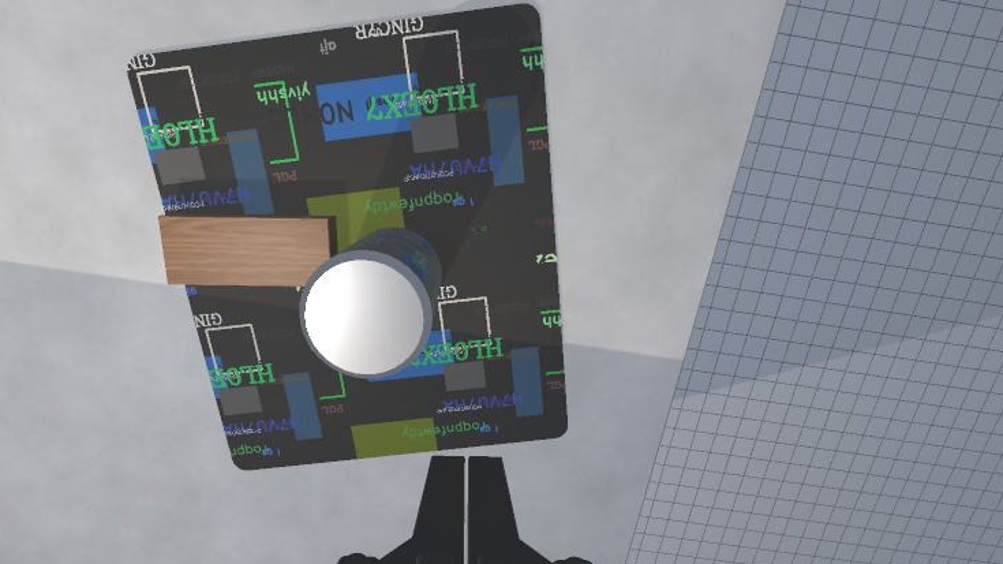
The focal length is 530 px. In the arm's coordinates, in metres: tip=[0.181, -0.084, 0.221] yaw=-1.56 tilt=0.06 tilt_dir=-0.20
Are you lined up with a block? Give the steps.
Block: pixel (246, 247)
Spot straight below the gripper: (464, 289)
Error right in the picture ~ -0.145 m
Error up in the picture ~ 0.032 m
Picture right, in the arm's axes = (cos(yaw), sin(yaw)) = (cos(-1.56), sin(-1.56)) = (0.011, -1.000)
Picture up, in the arm's axes = (-sin(yaw), cos(yaw)) = (1.000, 0.011)
Move = error right * picture right + error up * picture up = -0.145 * (0.011, -1.000) + 0.032 * (1.000, 0.011) = (0.030, 0.145) m
New position = tip + move = (0.181, -0.084) + (0.030, 0.145) = (0.211, 0.061) m
Length of the move = sqrt(0.030**2 + 0.145**2) = 0.148 m
Lined up (within 0.02 m)? 0.148 >= 0.02, so no
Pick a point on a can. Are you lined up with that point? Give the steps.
Can: pixel (373, 303)
Spot straight below the gripper: (464, 289)
Error right in the picture ~ -0.045 m
Error up in the picture ~ 0.018 m (as if seen from straight overhead; perspective puts the point's pixel below the landing spot)
Picture right, in the arm's axes = (cos(yaw), sin(yaw)) = (cos(-1.56), sin(-1.56)) = (0.011, -1.000)
Picture up, in the arm's axes = (-sin(yaw), cos(yaw)) = (1.000, 0.011)
Move = error right * picture right + error up * picture up = -0.045 * (0.011, -1.000) + 0.018 * (1.000, 0.011) = (0.018, 0.045) m
New position = tip + move = (0.181, -0.084) + (0.018, 0.045) = (0.199, -0.039) m
Length of the move = sqrt(0.018**2 + 0.045**2) = 0.048 m
Lined up (within 0.02 m)? 0.048 >= 0.02, so no
